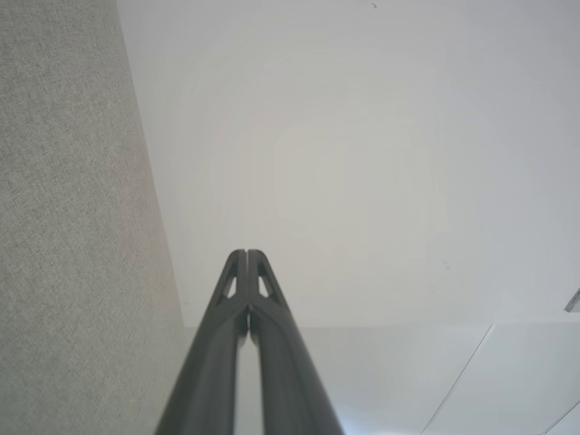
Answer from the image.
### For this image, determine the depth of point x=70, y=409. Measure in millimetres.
183mm

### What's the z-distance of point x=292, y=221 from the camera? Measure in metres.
0.655m

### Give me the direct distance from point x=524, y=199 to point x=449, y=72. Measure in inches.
12.4in

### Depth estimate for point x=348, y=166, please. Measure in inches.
23.5in

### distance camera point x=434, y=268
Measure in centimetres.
72.3cm

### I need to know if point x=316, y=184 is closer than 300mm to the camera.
nope

